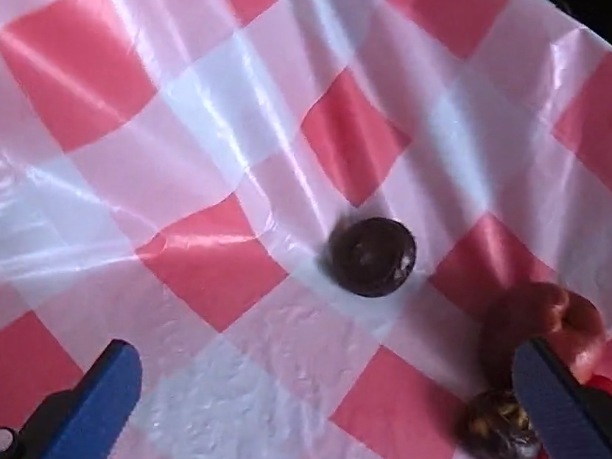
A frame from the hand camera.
> If the red apple tows the dark round fruit at 371,257 behind it, which way is the pair heading in the image, left or right?
right
> If we cropped this photo down to only its right half, would the red apple still be in it?
yes
